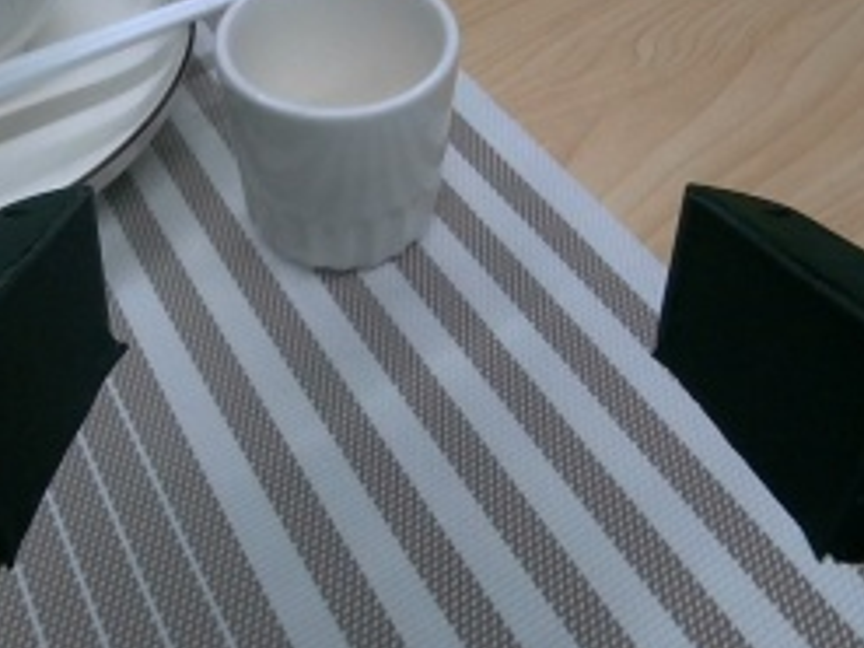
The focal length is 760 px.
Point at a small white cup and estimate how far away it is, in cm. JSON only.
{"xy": [337, 43], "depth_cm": 22.8}
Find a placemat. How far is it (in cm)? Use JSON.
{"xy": [404, 485], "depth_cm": 19.8}
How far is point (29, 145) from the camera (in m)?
0.27
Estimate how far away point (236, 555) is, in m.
0.19
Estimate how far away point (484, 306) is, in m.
0.23
